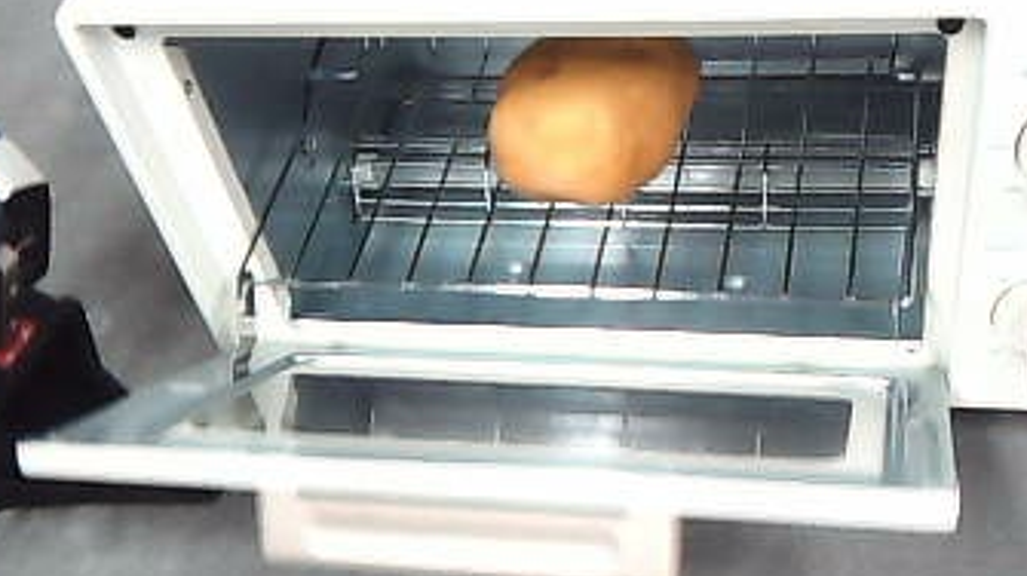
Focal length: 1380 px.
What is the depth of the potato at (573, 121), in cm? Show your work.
True size ≈ 7.0 cm
Endpoints: (488, 121), (688, 121)
Size in the image = 688 - 488 = 200 px
Distance from the camera = focal length × true size / size in the image = 1380 × 7.0 / 200 = 48.3 cm
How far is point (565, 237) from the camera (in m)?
0.619
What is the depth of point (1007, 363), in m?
0.516
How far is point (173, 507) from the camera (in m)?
0.580
